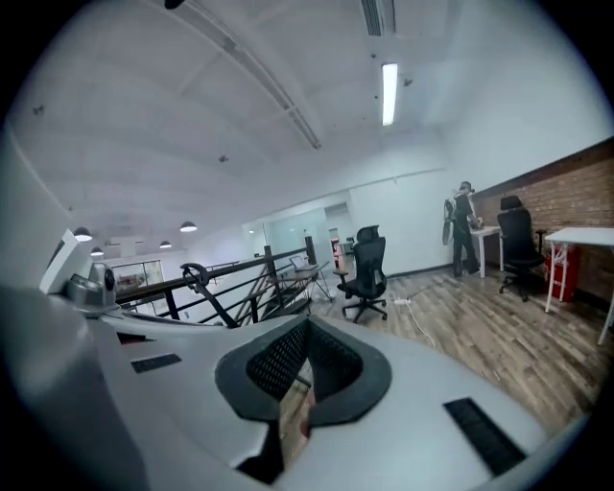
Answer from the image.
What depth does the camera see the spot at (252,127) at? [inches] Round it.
95 in
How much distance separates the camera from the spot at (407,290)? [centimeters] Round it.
218 cm
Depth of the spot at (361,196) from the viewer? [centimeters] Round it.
315 cm
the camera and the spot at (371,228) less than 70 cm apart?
no
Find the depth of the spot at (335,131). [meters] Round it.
2.92 m
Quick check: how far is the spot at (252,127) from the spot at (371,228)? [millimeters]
3062 mm
